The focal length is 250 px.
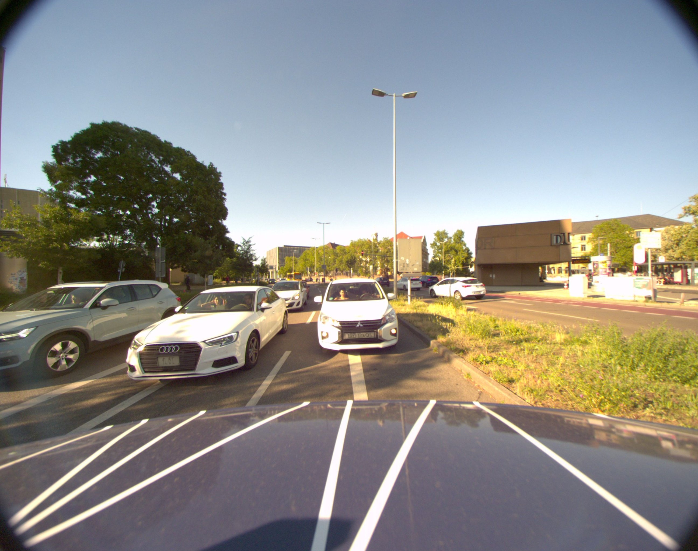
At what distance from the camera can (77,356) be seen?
14.7 ft

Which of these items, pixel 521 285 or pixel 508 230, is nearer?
pixel 508 230

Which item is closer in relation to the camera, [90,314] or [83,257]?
[90,314]

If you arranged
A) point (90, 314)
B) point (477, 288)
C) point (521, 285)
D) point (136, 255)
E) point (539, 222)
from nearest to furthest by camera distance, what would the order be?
point (90, 314), point (477, 288), point (136, 255), point (539, 222), point (521, 285)

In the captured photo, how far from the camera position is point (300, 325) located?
868 cm

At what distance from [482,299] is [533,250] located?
61.7 ft

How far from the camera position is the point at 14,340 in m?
3.72

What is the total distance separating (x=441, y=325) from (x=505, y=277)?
30.5 meters

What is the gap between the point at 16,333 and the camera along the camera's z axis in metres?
3.82

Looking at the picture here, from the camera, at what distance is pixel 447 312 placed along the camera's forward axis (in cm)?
1001

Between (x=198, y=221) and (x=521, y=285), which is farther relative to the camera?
(x=521, y=285)

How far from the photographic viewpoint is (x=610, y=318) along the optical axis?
29.3ft

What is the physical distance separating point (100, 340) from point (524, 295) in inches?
899

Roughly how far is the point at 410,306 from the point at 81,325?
1035 cm

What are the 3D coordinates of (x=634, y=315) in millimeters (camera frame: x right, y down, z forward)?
(10807, 1420, 9314)

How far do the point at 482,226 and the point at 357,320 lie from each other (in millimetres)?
31335

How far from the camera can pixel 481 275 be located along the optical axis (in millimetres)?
33679

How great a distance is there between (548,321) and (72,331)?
12792mm

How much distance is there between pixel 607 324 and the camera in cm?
795

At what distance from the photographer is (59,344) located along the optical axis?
439 centimetres

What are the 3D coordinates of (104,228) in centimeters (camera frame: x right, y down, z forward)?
(-1132, -227, 1129)

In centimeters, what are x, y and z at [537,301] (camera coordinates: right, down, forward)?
(1103, 139, 1445)

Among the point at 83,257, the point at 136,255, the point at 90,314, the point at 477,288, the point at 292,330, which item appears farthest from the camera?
the point at 136,255
